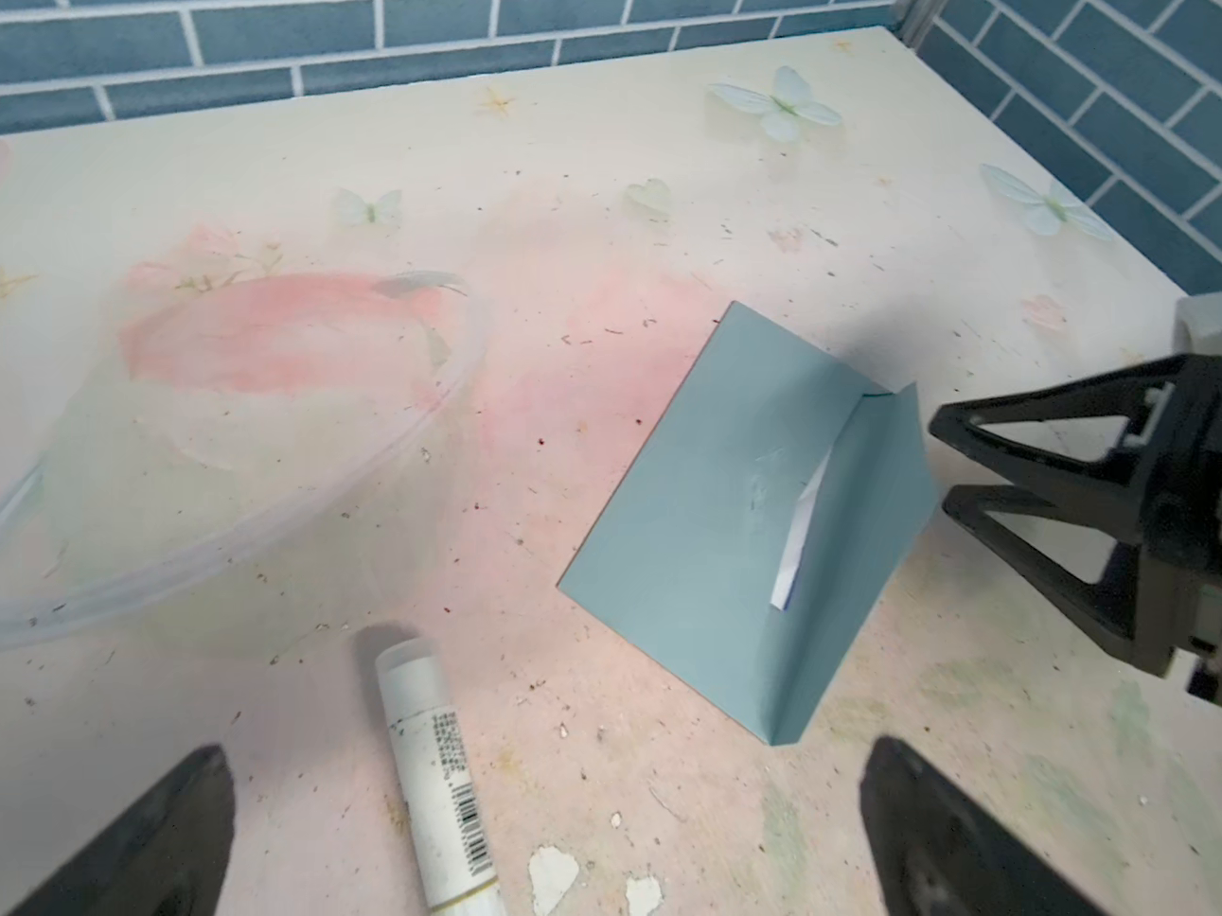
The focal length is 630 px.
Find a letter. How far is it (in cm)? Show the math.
Position in the image: (800, 538)
Edges: (777, 609), (816, 467)
Apparent size = sqrt((816 - 777)^2 + (609 - 467)^2) = 147 px
Physical size: about 8.2 cm
Depth = focal length * physical size / apparent size = 630 * 8.2 / 147 = 35.1 cm
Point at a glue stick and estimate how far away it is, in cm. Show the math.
Position in the image: (435, 763)
Edges: (402, 789), (469, 774)
Apparent size = sqrt((469 - 402)^2 + (789 - 774)^2) = 69 px
Physical size: about 2.4 cm
Depth = focal length * physical size / apparent size = 630 * 2.4 / 69 = 21.9 cm
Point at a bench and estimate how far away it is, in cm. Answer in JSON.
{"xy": [248, 193], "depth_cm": 39.5}
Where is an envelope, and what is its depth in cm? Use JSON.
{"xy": [691, 488], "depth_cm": 33.7}
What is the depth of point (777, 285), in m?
0.432
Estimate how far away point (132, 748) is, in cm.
24.0
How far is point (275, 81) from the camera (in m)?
0.466
